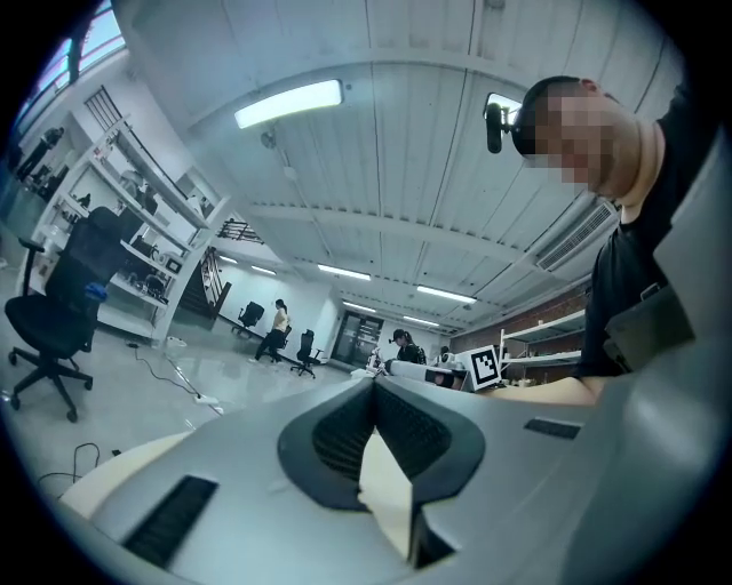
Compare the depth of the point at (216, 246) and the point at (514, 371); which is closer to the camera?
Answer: point at (514, 371)
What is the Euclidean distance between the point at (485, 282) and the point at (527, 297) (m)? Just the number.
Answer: 1.12
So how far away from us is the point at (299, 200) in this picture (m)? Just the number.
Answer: 2.51
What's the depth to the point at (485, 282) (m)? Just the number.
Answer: 3.08
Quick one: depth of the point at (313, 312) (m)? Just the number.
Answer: 4.66
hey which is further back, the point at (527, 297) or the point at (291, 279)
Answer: point at (291, 279)
